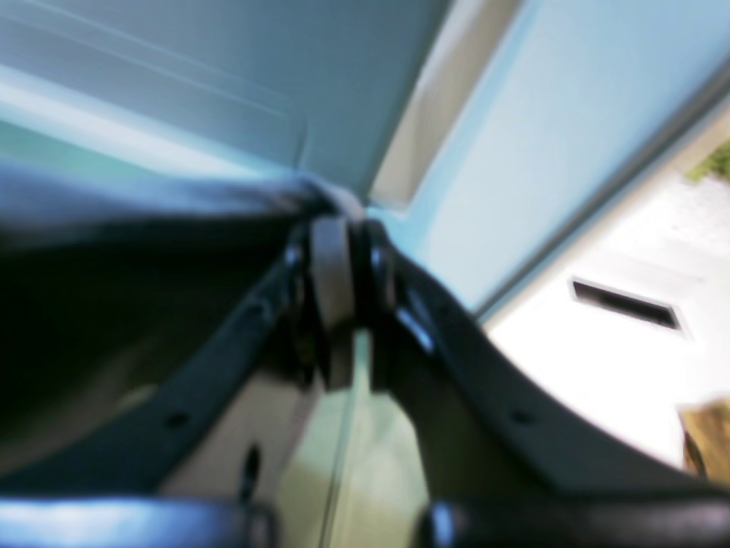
Operator: Find the distance between pixel column 464, row 340 and the camera. I need it in centimeters.
Robot: It's about 7.4 centimeters away.
Operator: Is pixel column 324, row 514 located more distant from the camera compared to pixel column 258, row 366? True or false?
Robot: true
Operator: Quick check: how far is pixel column 4, row 23 from pixel column 324, row 514? I need it in centimeters.
Robot: ~62.0 centimeters
Operator: Depth reading at pixel column 4, row 23? I need it in centimeters.
Robot: It's 44.8 centimeters away.
Operator: What depth does the camera see pixel column 683, row 269 at? I need it in centimeters.
Robot: 81.5 centimeters or so.
Operator: Which of pixel column 661, row 267 and pixel column 258, row 109 is the camera farther from?
Robot: Farther: pixel column 661, row 267
